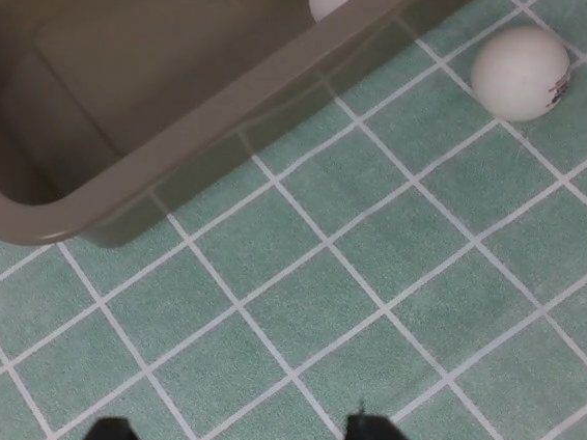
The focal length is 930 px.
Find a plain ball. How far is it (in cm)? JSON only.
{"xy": [520, 70], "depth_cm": 38.9}
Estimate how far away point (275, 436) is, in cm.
37.8
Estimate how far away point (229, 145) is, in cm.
39.6
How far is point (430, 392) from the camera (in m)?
0.375
